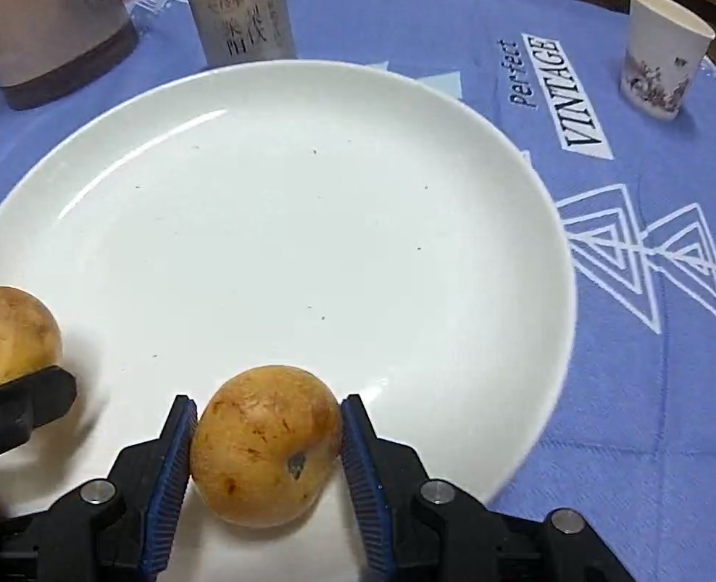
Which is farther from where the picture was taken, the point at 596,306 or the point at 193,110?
the point at 193,110

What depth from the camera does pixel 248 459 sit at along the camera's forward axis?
3.84 inches

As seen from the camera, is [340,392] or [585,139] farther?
[585,139]

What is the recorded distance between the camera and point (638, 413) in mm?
149

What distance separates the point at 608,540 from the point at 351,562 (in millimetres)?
99

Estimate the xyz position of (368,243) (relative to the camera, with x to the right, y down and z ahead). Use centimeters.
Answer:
(0.5, -2.0, 19.0)

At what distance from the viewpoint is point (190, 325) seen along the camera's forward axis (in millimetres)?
169

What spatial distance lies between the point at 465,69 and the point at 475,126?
0.131 meters

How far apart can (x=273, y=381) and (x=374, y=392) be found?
0.052 m

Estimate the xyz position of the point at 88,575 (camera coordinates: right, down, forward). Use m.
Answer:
(-0.038, 0.044, 0.048)

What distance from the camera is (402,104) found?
0.700ft

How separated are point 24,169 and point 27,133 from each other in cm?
6.5

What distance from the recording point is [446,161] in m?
0.202

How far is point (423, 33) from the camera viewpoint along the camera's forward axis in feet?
1.062

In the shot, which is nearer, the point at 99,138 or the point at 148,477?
the point at 148,477

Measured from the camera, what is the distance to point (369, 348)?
16.3 cm

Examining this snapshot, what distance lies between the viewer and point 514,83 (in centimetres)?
28.0
